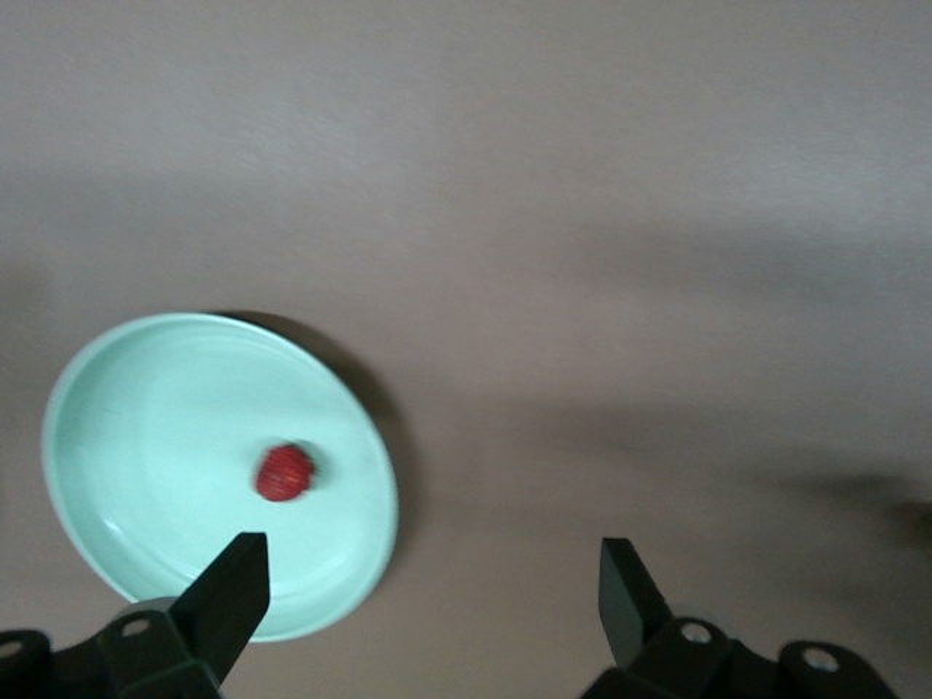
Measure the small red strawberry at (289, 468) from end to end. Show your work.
Physical size ≈ 3.1 cm
Edges: (262, 495), (305, 453)
Size in pixels = √((305 − 262)² + (495 − 453)²) = 60 px
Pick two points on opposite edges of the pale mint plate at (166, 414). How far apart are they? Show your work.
Physical size ≈ 19.8 cm
Edges: (45, 416), (395, 528)
Size in pixels = √((395 − 45)² + (528 − 416)²) = 367 px
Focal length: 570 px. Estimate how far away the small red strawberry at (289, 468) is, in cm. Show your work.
Depth = focal length × physical size / size in pixels = 570 × 3.1 / 60 = 29.4 cm
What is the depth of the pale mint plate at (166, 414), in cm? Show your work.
Depth = focal length × physical size / size in pixels = 570 × 19.8 / 367 = 30.8 cm
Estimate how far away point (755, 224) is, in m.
0.267
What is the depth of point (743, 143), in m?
0.258
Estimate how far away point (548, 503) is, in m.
0.317
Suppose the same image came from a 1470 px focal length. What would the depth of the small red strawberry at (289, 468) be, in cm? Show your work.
Depth = focal length × physical size / size in pixels = 1470 × 3.1 / 60 = 76.0 cm
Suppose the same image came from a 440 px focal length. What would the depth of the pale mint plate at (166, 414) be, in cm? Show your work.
Depth = focal length × physical size / size in pixels = 440 × 19.8 / 367 = 23.7 cm
